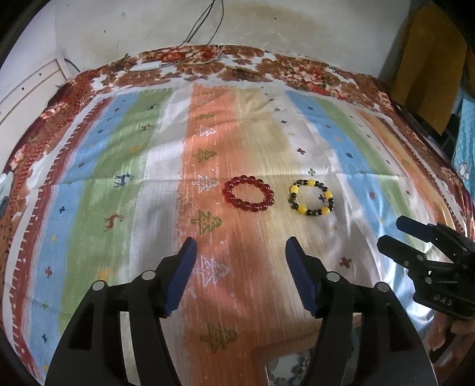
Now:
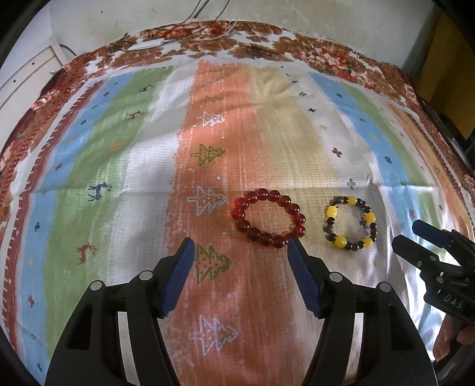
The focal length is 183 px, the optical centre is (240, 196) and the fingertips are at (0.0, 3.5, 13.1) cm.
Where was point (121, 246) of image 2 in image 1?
[144, 214]
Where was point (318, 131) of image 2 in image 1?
[286, 136]
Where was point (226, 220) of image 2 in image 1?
[219, 195]
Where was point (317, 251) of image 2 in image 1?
[285, 216]
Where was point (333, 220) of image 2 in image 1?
[295, 195]
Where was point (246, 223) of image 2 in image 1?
[232, 196]
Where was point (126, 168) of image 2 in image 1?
[145, 164]
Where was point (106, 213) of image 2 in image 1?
[130, 194]
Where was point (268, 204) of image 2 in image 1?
[247, 185]
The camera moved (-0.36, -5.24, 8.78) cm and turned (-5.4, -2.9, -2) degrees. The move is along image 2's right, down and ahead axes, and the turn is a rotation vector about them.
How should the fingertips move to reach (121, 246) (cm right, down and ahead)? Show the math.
Match in image 1: (144, 214)
Lens distortion: too large to triangulate
Depth ≈ 15.2 cm
Right of the camera ≈ -12.1 cm
Down from the camera ≈ 5.2 cm
From the fingertips = (right, down, depth) - fingertips = (-12.1, 5.2, 15.2) - (0.0, 3.5, 13.1) = (-12.1, 1.7, 2.1) cm
Between the fingers? no
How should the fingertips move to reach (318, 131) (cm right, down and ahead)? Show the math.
Match in image 1: (286, 136)
Lens distortion: too large to triangulate
Depth ≈ 27.1 cm
Right of the camera ≈ 12.9 cm
Down from the camera ≈ -10.8 cm
From the fingertips = (right, down, depth) - fingertips = (12.9, -10.8, 27.1) - (0.0, 3.5, 13.1) = (12.9, -14.3, 14.0) cm
Between the fingers? no
